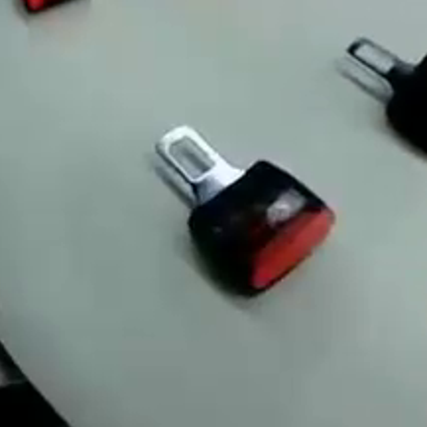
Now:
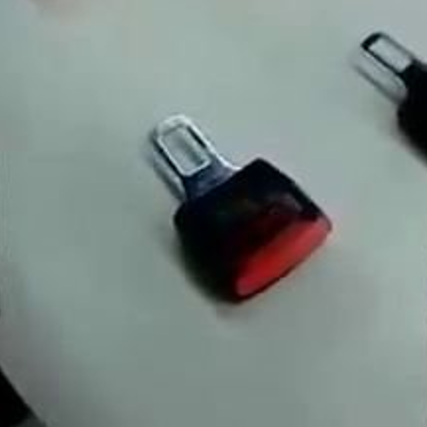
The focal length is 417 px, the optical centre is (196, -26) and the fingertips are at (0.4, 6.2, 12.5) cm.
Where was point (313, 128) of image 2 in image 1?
[308, 131]
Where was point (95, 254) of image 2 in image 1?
[112, 262]
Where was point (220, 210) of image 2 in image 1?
[230, 210]
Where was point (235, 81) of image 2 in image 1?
[230, 92]
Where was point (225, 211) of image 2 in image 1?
[235, 211]
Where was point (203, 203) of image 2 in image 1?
[213, 206]
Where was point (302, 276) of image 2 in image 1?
[310, 268]
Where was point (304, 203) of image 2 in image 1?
[308, 197]
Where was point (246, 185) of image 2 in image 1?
[252, 186]
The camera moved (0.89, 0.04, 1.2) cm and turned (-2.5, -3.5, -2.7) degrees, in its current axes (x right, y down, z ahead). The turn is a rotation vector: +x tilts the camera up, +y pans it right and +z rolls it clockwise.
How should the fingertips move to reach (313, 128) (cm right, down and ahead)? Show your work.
Match in image 1: (308, 131)
Lens distortion: too large to triangulate
Depth by eye ≈ 18.9 cm
Right of the camera ≈ 5.7 cm
Down from the camera ≈ 7.6 cm
Offset = (right, down, depth) - fingertips = (5.7, 7.6, 18.9) - (0.4, 6.2, 12.5) = (5.3, 1.4, 6.4) cm
Would the fingertips close on that exact spot? no
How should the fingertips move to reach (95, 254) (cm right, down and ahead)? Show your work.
Match in image 1: (112, 262)
Lens distortion: large, but it mostly cancels out here
Corrected for the turn = (112, 262) rotated by (2.5, 3.5, 2.7) degrees = (128, 229)
Parallax in x = 128 - 95 = 33 px
Pixels from centre = 128 - 196 = -68 px
Depth = (focal length · move right - pixels from centre · move ahead) / parallax = (417 · 0.89 - (-68) · 1.2) / 33 = (371.13 - (-81.6)) / 33 = 452.73 / 33 = 13.7 cm
Right of the camera ≈ -4.1 cm
Down from the camera ≈ 11.3 cm
Offset = (right, down, depth) - fingertips = (-4.1, 11.3, 13.7) - (0.4, 6.2, 12.5) = (-4.5, 5.1, 1.2) cm
Would the fingertips close on that exact spot? no
